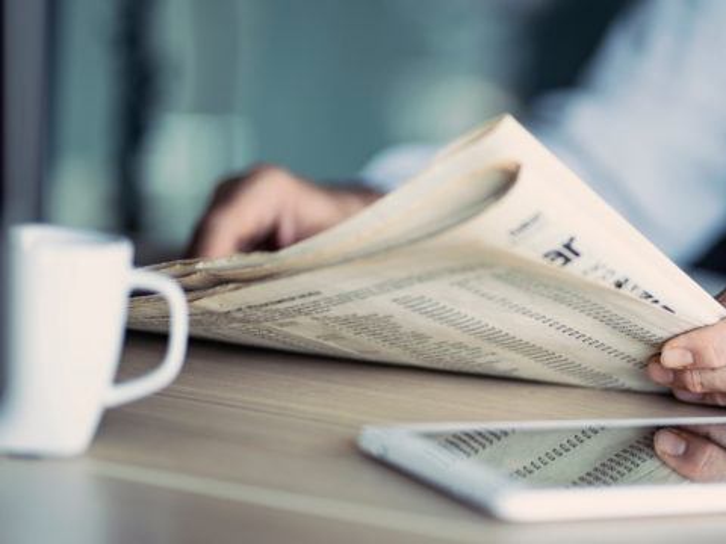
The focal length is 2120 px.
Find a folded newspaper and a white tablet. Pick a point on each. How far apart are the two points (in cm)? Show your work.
Folded newspaper: at (460, 275), depth ~ 98.1 cm
White tablet: at (649, 466), depth ~ 89.2 cm
Offset across the image ~ 11.4 cm
Depth offset = 98.1 - 89.2 = 8.9 cm
Total distance = sqrt(offset across the image**2 + depth offset**2) = sqrt(11.4**2 + 8.9**2) = 14.5 cm
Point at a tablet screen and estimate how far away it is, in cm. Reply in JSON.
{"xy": [651, 455], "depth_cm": 91.1}
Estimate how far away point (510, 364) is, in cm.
109.8
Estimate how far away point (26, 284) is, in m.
0.851
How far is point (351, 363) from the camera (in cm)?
115.0
